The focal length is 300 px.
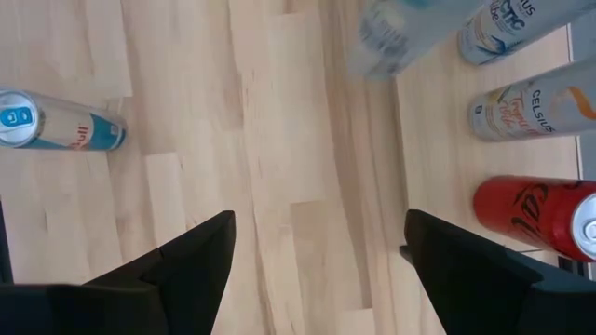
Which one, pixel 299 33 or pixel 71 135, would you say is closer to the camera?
pixel 71 135

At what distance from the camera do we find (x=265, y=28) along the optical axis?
385mm

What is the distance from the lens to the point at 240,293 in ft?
1.30

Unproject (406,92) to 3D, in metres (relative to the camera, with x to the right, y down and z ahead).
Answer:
(0.127, -0.089, 0.344)

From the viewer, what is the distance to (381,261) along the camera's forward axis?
39.6 cm

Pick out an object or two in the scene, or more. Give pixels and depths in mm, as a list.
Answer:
- pale can (521, 106): 257 mm

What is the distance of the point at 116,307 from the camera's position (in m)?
0.04

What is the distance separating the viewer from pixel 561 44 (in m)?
0.34

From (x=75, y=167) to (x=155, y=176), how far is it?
0.11 metres

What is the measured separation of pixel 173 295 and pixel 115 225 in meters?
0.40

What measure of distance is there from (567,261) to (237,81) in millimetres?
478

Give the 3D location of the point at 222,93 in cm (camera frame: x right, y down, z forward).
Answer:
(-9.5, -9.9, 38.8)

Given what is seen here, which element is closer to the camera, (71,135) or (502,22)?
(502,22)

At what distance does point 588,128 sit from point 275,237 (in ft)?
1.06

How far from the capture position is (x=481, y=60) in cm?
31.7

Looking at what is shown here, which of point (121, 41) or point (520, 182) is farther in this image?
point (121, 41)

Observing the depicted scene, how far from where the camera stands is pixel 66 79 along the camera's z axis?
388 millimetres

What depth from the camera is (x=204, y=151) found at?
391mm
